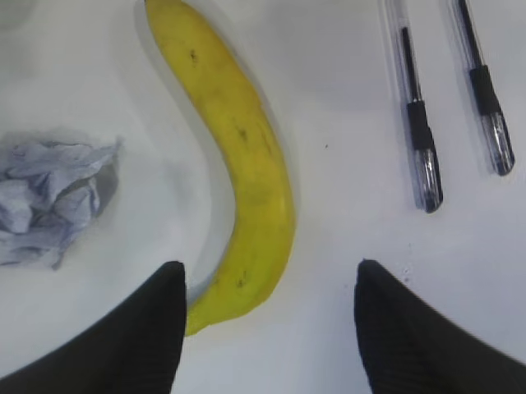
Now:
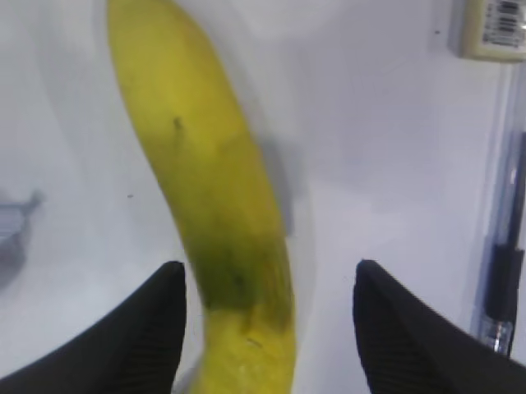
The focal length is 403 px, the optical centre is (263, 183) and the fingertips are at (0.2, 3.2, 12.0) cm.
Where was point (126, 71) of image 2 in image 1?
[160, 37]
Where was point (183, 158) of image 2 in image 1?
[199, 73]
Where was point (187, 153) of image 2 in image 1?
[201, 69]
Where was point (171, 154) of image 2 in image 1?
[192, 72]
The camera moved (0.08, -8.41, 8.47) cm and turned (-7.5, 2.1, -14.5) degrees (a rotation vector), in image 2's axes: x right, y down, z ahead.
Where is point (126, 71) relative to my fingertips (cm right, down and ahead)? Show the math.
Match in image 1: (160, 37)
Lens distortion: small
With the camera's turn undone = (160, 37) rotated by (7.5, -2.1, 14.5) degrees = (187, -52)
Parallax in y = -52 - 71 = -123 px
Pixels from centre = -52 - 183 = -235 px
Depth = (focal length · move down - pixels from centre · move ahead) / parallax = (403 · (-8.41) - (-235) · 8.47) / (-123) = (-3389.23 - (-1990.45)) / (-123) = -1398.78 / (-123) = 11.4 cm
Right of the camera = (x - centre x) · depth / focal length = (126 - 263) · 11.4 / 403 = -3.9 cm
Down from the camera = (y - centre y) · depth / focal length = (71 - 183) · 11.4 / 403 = -3.2 cm
Offset = (right, down, depth) - fingertips = (-3.9, -3.2, 11.4) - (0.2, 3.2, 12.0) = (-4.1, -6.4, -0.6) cm
Between the fingers? no
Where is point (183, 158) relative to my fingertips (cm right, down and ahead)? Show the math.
Match in image 1: (199, 73)
Lens distortion: small
With the camera's turn undone = (199, 73) rotated by (7.5, -2.1, 14.5) degrees = (219, -2)
Parallax in y = -2 - 158 = -160 px
Pixels from centre = -2 - 183 = -185 px
Depth = (focal length · move down - pixels from centre · move ahead) / parallax = (403 · (-8.41) - (-185) · 8.47) / (-160) = (-3389.23 - (-1566.95)) / (-160) = -1822.28 / (-160) = 11.4 cm
Right of the camera = (x - centre x) · depth / focal length = (183 - 263) · 11.4 / 403 = -2.3 cm
Down from the camera = (y - centre y) · depth / focal length = (158 - 183) · 11.4 / 403 = -0.7 cm
Offset = (right, down, depth) - fingertips = (-2.3, -0.7, 11.4) - (0.2, 3.2, 12.0) = (-2.5, -3.9, -0.6) cm
Between the fingers? no
